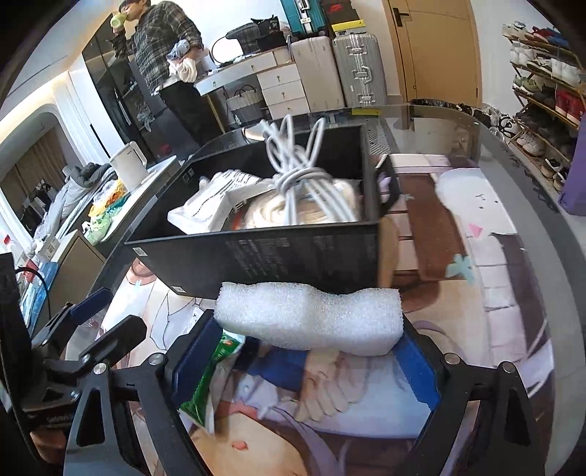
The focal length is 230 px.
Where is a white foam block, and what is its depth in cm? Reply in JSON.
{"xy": [285, 314], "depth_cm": 9.1}
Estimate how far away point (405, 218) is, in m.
0.175
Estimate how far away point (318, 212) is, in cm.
12.9
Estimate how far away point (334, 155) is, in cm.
17.9
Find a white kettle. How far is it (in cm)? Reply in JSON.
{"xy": [129, 164], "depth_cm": 77.4}
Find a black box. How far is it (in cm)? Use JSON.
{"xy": [336, 256], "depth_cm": 10.2}
